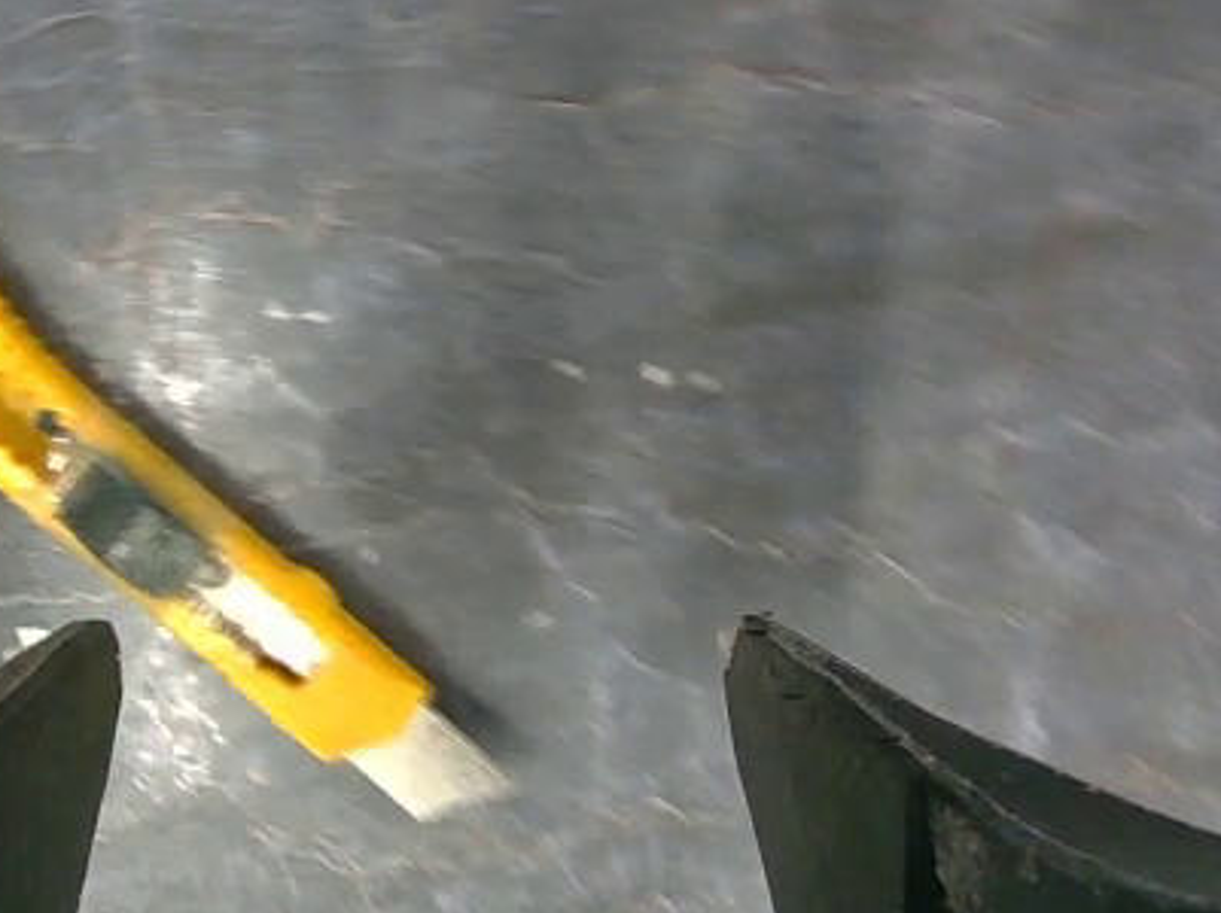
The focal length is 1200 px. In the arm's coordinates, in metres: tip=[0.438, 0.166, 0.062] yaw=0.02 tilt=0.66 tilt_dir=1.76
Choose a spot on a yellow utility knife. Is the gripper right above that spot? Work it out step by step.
Yellow utility knife: at (114, 506)
Going straight down, the gripper lands at: (458, 546)
Gap right in the image ≈ -0.055 m
Gap up in the image ≈ 0.008 m
Image right, in the arm's axes = (cos(yaw), sin(yaw)) = (cos(0.02), sin(0.02)) = (1.000, 0.020)
Image up, in the arm's axes = (-sin(yaw), cos(yaw)) = (-0.020, 1.000)
Move = gap right × image right + gap up × image up = -0.055 × (1.000, 0.020) + 0.008 × (-0.020, 1.000) = (-0.055, 0.007) m
New position = tip + move = (0.438, 0.166) + (-0.055, 0.007) = (0.383, 0.173) m
Length of the move = √((-0.055)² + 0.007²) = 0.055 m
Lined up (within 0.02 m)? 0.055 ≥ 0.02, so no
